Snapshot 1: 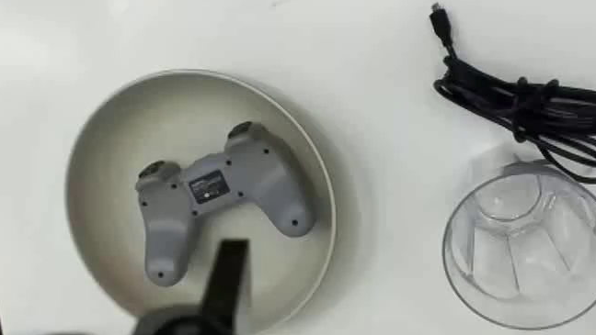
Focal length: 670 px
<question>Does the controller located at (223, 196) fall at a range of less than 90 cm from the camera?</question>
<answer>yes</answer>
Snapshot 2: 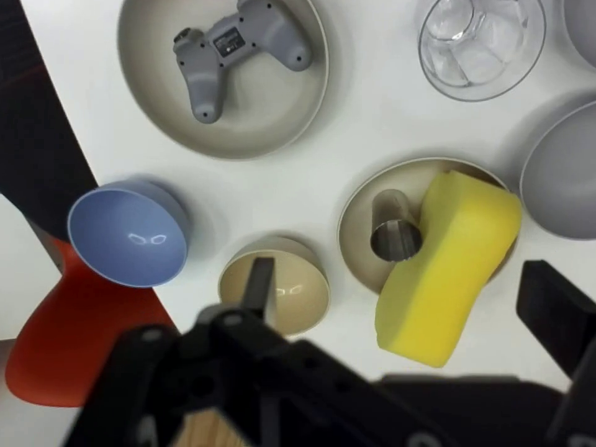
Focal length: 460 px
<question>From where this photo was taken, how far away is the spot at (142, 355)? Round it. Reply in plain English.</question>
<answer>Relative to the camera, the spot at (142, 355) sits at a depth of 10 cm.</answer>
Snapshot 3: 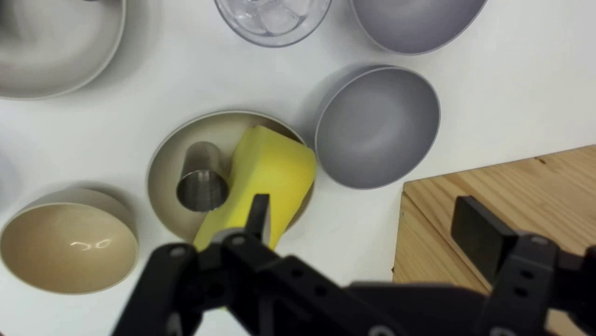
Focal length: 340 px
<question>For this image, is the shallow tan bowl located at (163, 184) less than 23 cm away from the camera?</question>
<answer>no</answer>
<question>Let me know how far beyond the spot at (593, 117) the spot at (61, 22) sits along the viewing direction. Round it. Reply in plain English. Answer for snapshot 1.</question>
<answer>The depth gap between the spot at (593, 117) and the farther spot at (61, 22) is 10 cm.</answer>
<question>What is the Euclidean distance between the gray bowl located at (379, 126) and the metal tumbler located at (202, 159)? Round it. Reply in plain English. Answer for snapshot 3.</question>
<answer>As the crow flies, the gray bowl located at (379, 126) to the metal tumbler located at (202, 159) is 26 cm.</answer>
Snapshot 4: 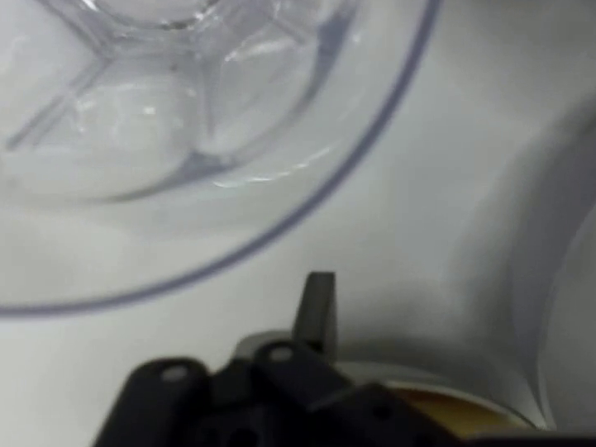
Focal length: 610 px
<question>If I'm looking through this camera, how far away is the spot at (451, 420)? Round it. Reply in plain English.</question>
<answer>The depth of the spot at (451, 420) is 22 cm.</answer>
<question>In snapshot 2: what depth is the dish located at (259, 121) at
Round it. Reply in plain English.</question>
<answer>Relative to the camera, the dish located at (259, 121) sits at a depth of 54 cm.</answer>
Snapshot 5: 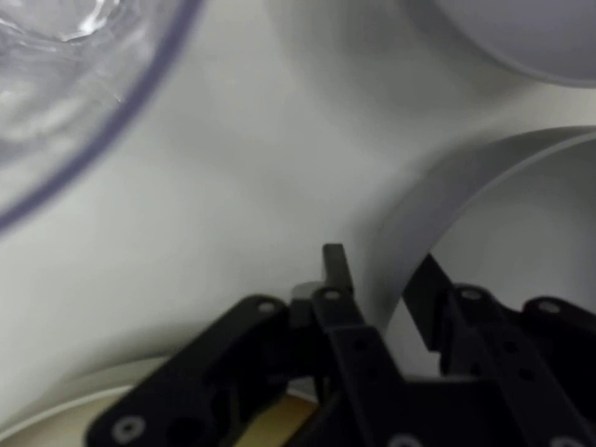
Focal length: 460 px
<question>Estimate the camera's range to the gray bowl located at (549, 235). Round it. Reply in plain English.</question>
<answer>From the viewpoint of this photo, the gray bowl located at (549, 235) is 24 cm away.</answer>
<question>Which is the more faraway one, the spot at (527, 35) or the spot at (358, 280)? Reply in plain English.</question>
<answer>Of the two, the spot at (527, 35) and the spot at (358, 280), the farther is the spot at (358, 280).</answer>
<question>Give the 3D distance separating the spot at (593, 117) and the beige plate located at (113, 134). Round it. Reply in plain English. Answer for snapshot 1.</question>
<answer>Going straight from the spot at (593, 117) to the beige plate located at (113, 134) covers 36 cm.</answer>
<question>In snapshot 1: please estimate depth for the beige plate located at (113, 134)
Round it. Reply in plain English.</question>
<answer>The scene depth at the beige plate located at (113, 134) is 54 cm.</answer>
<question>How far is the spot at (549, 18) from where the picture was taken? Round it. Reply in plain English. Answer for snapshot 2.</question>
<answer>The depth of the spot at (549, 18) is 46 cm.</answer>
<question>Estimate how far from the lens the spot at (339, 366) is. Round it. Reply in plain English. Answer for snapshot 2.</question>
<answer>From where the picture was taken, the spot at (339, 366) is about 9 cm away.</answer>
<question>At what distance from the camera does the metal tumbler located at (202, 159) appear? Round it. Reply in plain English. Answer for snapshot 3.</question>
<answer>Along the camera's viewing axis, the metal tumbler located at (202, 159) is 41 cm out.</answer>
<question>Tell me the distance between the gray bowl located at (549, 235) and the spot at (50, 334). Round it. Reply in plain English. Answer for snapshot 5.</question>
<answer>The 3D distance between the gray bowl located at (549, 235) and the spot at (50, 334) comes to 25 cm.</answer>
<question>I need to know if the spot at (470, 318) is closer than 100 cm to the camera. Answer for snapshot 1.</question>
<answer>yes</answer>
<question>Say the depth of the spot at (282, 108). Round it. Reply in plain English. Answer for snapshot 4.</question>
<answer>From the lens, the spot at (282, 108) is about 22 cm away.</answer>
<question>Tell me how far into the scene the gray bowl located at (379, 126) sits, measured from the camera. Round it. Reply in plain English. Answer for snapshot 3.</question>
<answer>The z-distance from the camera to the gray bowl located at (379, 126) is 51 cm.</answer>
